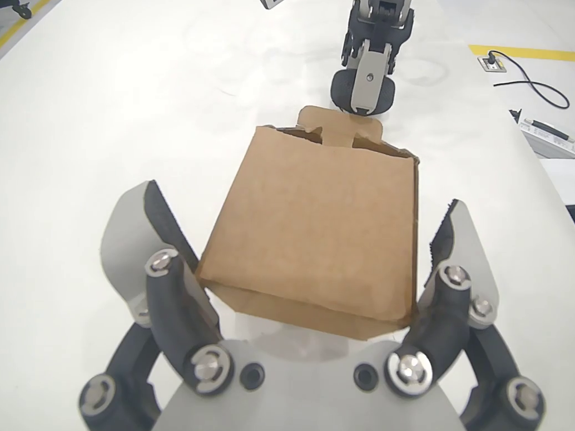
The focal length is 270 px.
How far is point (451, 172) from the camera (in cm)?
23.0
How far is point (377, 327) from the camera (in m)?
0.10
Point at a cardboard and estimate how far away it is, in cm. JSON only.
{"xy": [312, 242], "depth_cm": 10.1}
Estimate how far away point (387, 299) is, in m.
0.09
